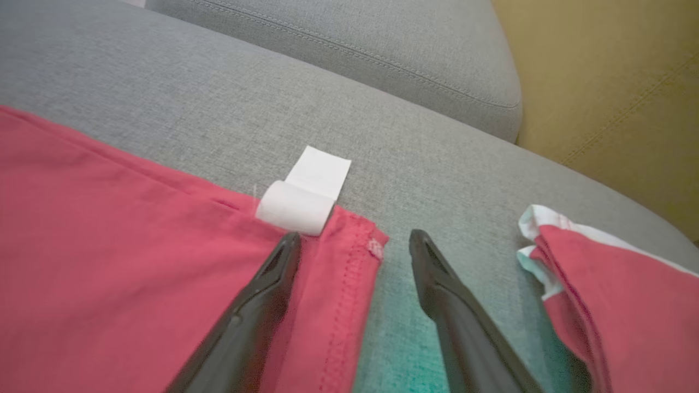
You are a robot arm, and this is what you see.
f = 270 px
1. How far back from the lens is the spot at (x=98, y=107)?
~13.2cm
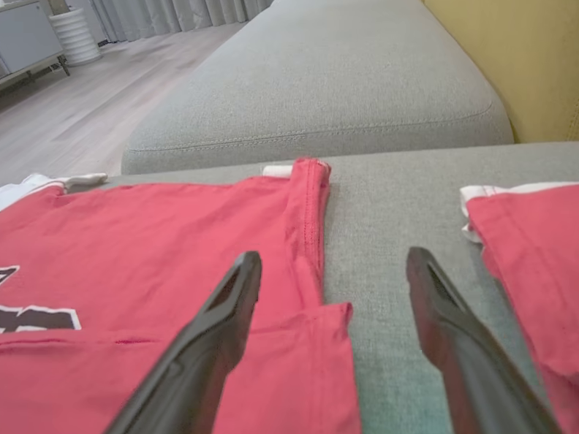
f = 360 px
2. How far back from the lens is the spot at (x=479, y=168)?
~26.1cm
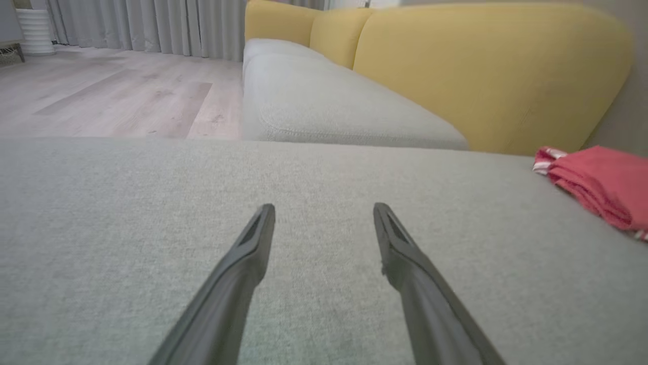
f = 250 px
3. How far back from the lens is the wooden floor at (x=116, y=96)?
~141.2cm
